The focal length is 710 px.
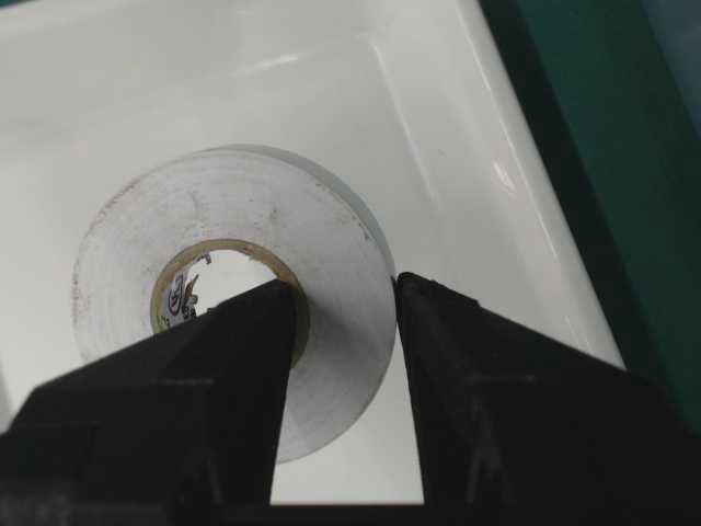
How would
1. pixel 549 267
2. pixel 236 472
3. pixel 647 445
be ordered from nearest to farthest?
1. pixel 647 445
2. pixel 236 472
3. pixel 549 267

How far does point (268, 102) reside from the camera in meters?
0.259

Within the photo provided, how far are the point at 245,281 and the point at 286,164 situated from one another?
2.4 centimetres

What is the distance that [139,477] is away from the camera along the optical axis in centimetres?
7.8

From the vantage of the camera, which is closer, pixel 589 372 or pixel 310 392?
pixel 589 372

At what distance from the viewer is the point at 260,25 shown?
246 mm

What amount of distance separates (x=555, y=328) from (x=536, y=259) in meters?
0.023

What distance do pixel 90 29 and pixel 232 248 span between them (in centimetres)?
11.9

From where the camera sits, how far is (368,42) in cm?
26.6

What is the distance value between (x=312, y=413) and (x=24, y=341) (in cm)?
13.4

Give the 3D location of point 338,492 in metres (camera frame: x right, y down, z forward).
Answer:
(-0.002, 0.074, 0.239)

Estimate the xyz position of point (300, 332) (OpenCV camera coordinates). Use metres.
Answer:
(-0.009, 0.012, 0.143)

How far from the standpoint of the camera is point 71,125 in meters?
0.247

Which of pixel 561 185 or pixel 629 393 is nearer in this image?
pixel 629 393

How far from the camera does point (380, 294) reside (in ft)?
0.461

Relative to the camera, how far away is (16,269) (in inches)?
9.40

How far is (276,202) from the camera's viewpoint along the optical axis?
138 millimetres

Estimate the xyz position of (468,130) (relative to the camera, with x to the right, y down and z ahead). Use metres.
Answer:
(0.041, -0.047, 0.236)

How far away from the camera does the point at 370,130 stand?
0.859ft

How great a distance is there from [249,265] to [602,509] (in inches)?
3.26

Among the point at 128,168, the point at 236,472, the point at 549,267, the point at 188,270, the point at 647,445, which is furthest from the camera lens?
the point at 128,168

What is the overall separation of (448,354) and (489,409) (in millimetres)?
22
